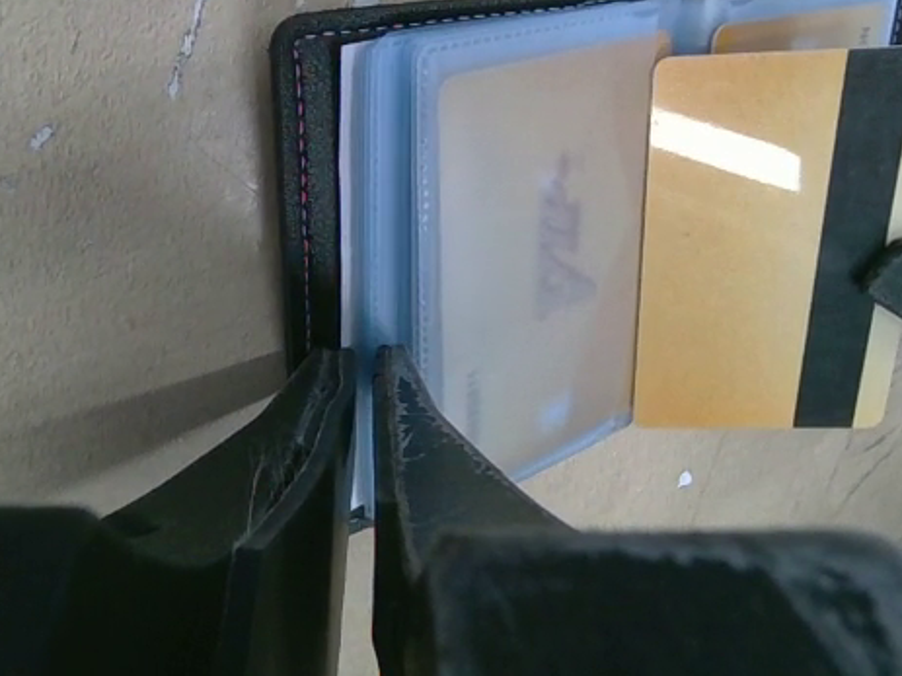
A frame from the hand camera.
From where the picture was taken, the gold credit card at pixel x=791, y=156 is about 15.9 centimetres away.
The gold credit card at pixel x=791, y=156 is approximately 4.8 centimetres in width.
